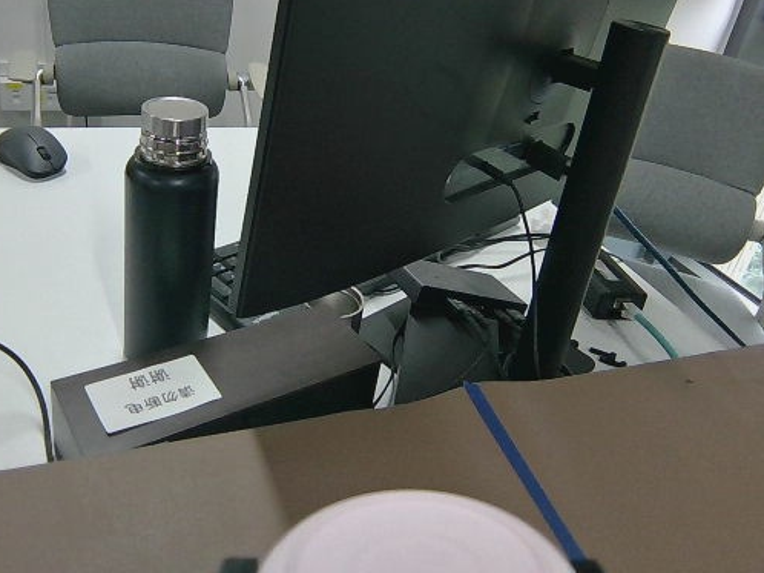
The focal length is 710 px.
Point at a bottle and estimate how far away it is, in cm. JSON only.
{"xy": [171, 172], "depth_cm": 51.9}
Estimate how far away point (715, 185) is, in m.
1.490
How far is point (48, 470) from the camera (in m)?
0.375
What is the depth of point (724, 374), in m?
0.540
